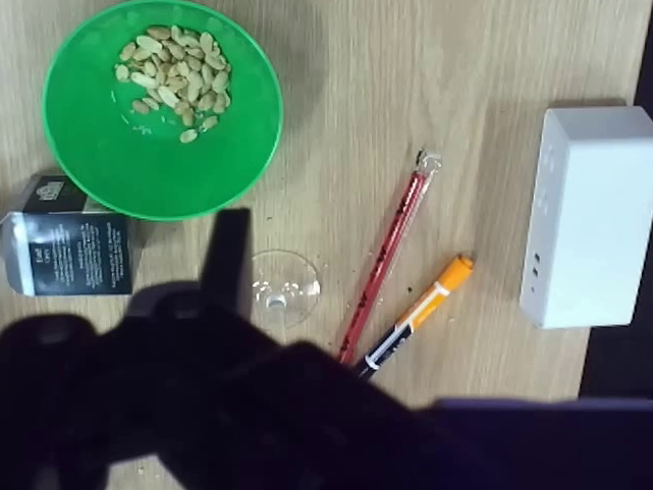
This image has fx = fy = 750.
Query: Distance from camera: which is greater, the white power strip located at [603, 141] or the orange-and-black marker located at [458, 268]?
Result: orange-and-black marker
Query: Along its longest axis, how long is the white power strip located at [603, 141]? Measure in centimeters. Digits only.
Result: 18.2
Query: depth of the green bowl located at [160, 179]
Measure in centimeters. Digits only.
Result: 54.6
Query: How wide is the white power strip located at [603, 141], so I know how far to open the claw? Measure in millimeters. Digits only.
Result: 91
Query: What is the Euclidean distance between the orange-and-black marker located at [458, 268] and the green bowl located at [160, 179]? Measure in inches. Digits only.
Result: 10.6
